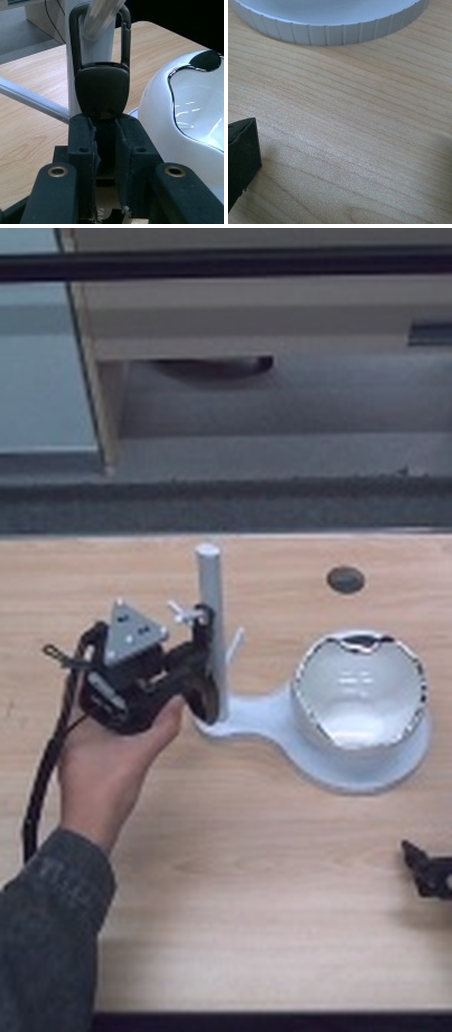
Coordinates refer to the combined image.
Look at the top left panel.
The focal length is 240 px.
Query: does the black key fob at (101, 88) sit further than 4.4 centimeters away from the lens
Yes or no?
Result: yes
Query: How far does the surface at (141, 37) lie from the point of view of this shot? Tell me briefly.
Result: The surface at (141, 37) is at a depth of 53.0 centimeters.
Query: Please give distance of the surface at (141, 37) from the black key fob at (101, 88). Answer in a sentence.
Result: The surface at (141, 37) and the black key fob at (101, 88) are 45.6 centimeters apart.
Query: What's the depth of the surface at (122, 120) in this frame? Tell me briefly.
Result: The surface at (122, 120) is at a depth of 10.9 centimeters.
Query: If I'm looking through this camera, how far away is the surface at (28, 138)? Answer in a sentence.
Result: The picture puts the surface at (28, 138) at a depth of 29.0 centimeters.
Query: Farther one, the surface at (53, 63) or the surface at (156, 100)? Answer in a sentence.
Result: Between the surface at (156, 100) and the surface at (53, 63), the one that lies farther from the camera is the surface at (53, 63).
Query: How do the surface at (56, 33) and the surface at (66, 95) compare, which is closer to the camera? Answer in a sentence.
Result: Looking at the surface at (56, 33) and the surface at (66, 95), what sits nearer the lens is the surface at (66, 95).
